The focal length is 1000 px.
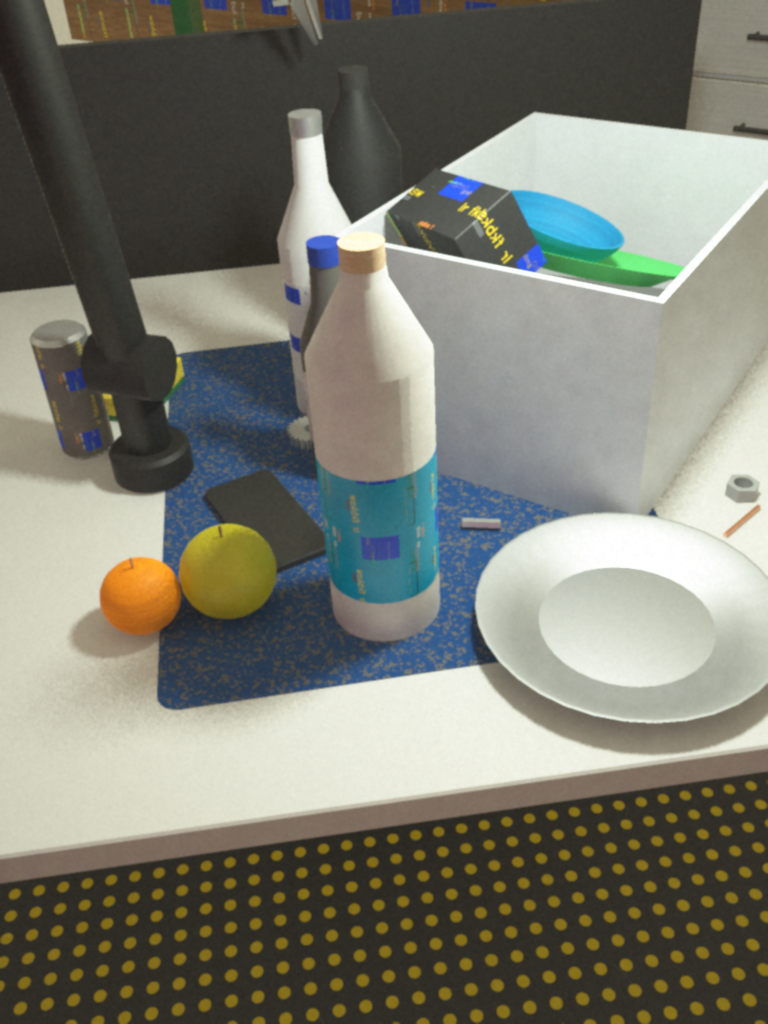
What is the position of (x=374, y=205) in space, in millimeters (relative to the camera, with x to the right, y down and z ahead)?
(-10, -313, 1023)

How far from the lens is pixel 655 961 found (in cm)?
125.6

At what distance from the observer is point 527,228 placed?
2.807 ft

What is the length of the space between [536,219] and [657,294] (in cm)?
14.7

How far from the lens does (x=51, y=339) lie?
944 mm

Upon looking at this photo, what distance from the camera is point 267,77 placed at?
51.57 inches

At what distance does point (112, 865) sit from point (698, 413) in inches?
25.50

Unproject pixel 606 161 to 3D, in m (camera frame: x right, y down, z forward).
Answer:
(0.249, -0.392, 1.122)

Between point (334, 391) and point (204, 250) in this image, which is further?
point (204, 250)

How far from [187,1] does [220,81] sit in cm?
163.2

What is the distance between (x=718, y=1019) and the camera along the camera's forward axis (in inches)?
47.07

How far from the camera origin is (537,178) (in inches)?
46.42

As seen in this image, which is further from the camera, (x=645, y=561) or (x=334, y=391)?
(x=645, y=561)

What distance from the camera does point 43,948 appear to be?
1314mm

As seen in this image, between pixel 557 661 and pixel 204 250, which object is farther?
pixel 204 250

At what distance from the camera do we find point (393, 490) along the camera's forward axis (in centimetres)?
70.3

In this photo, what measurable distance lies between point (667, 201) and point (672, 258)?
0.07m
